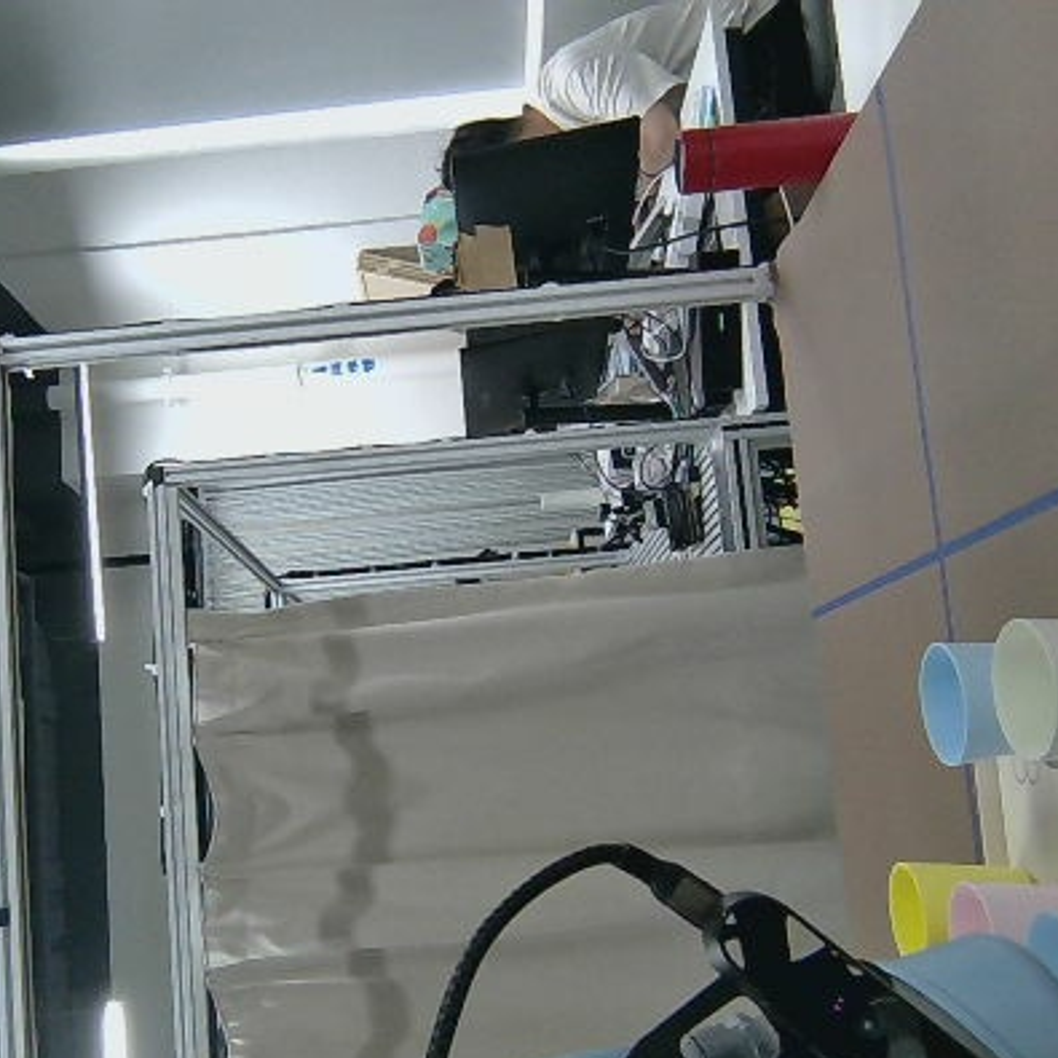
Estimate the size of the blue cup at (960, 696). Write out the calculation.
True size ~ 7.2 cm
Endpoints: (951, 643), (971, 762)
Size in the image = sqrt((971 - 951)**2 + (762 - 643)**2) = 121 px
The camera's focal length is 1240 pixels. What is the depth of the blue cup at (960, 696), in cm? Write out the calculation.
Distance from the camera = focal length * true size / size in the image = 1240 * 7.2 / 121 = 73.8 cm
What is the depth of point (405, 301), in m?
1.434
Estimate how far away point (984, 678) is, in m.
0.739
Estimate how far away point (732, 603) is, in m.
1.963
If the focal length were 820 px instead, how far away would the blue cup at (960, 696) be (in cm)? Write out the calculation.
Distance from the camera = focal length * true size / size in the image = 820 * 7.2 / 121 = 48.8 cm
